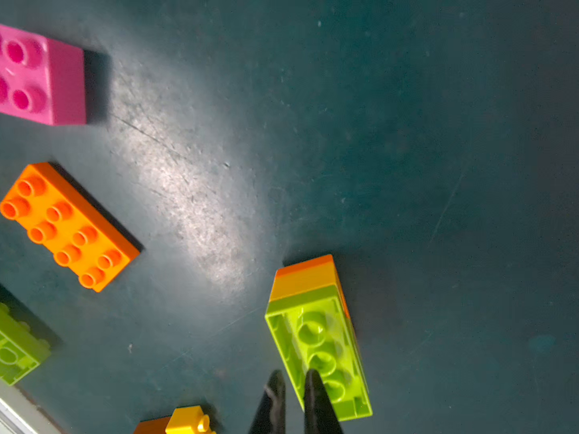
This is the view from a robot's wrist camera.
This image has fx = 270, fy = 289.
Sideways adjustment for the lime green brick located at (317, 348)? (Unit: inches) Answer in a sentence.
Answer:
Centering the tool tip on the lime green brick located at (317, 348) calls for a sideways translation of 0.5 inches right.
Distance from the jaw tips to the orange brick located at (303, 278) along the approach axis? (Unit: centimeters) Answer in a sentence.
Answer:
Moving straight along its axis, the tool tip reaches the level of the orange brick located at (303, 278) after 4.8 centimeters.
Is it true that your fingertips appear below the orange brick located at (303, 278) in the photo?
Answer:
Yes.
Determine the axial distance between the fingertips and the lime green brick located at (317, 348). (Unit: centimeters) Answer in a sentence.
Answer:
Along the tool axis, the lime green brick located at (317, 348) sits beyond the tool tip by 2.3 centimeters.
